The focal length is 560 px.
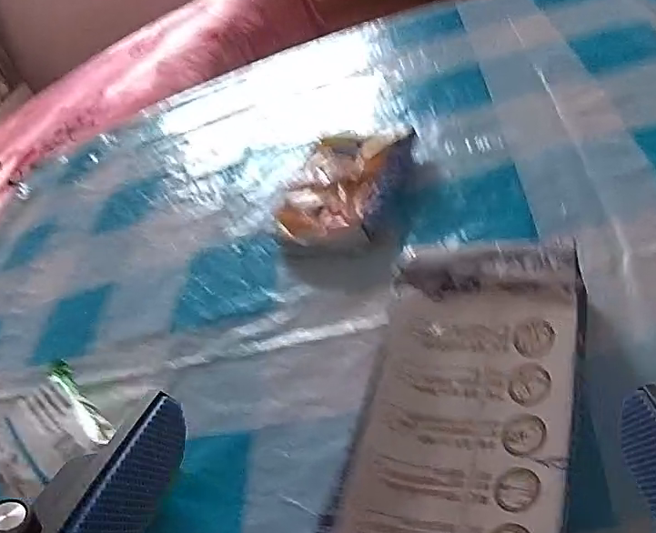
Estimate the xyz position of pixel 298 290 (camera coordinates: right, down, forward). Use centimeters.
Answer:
(-1.3, 1.0, 24.1)

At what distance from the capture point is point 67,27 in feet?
8.72

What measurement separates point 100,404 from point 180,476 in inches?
2.80

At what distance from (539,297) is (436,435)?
0.05m

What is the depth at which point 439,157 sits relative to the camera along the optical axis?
0.875ft

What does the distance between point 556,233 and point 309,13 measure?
166.0 centimetres

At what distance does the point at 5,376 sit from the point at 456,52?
0.35 m

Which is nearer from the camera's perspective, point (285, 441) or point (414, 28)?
point (285, 441)

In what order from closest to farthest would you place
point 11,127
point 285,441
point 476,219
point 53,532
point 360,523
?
point 53,532 → point 360,523 → point 285,441 → point 476,219 → point 11,127

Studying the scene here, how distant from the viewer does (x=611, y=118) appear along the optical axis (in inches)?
9.26

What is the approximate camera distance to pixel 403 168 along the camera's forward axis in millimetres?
261

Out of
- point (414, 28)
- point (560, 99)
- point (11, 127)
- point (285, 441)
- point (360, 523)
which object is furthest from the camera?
point (11, 127)

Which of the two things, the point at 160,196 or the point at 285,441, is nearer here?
the point at 285,441

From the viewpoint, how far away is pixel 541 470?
120mm

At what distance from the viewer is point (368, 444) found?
0.455ft

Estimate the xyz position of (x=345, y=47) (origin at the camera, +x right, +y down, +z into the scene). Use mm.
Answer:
(11, -174, 425)

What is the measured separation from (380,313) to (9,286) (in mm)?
315

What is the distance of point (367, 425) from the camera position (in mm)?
142

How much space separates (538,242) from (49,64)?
3.30 meters

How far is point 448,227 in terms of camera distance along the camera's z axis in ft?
0.76

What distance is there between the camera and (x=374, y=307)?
0.708ft

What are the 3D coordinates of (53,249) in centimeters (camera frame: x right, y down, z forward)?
(-20.9, -1.0, 38.9)

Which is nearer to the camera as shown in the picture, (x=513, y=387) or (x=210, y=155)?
(x=513, y=387)
